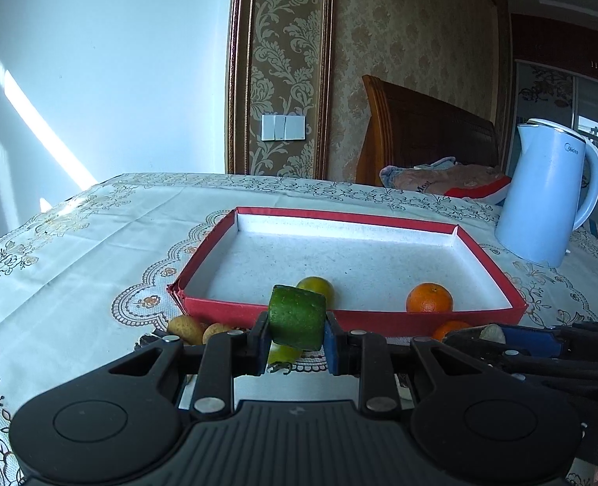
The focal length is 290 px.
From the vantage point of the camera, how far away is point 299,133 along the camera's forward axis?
3.354 feet

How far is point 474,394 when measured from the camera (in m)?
0.055

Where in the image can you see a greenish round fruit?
[318, 287]

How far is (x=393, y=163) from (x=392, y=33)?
0.706 m

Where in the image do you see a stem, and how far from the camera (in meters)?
(297,317), 0.138 meters

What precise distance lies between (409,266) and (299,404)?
30.6cm

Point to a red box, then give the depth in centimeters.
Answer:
(378, 321), 21.6 centimeters

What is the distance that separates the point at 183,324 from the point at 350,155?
121.3 cm

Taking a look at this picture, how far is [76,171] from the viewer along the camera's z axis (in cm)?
69.6

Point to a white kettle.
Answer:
(546, 195)

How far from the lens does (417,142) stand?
133.9cm

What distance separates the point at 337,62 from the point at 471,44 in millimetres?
1505

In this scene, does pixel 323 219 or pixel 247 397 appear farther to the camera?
pixel 323 219

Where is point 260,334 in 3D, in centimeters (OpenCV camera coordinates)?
(-1.6, 3.8, 11.8)

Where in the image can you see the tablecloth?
(84,254)

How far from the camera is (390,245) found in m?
0.379

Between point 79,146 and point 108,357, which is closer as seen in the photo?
point 108,357

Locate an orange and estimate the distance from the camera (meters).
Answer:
[430,298], 0.230 meters

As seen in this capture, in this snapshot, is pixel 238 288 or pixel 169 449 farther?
pixel 238 288

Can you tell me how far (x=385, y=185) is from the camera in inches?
47.00

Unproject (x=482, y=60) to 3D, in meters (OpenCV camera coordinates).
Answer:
(1.553, -1.542, 1.750)

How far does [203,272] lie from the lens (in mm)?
279

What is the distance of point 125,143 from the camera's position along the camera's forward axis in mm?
757
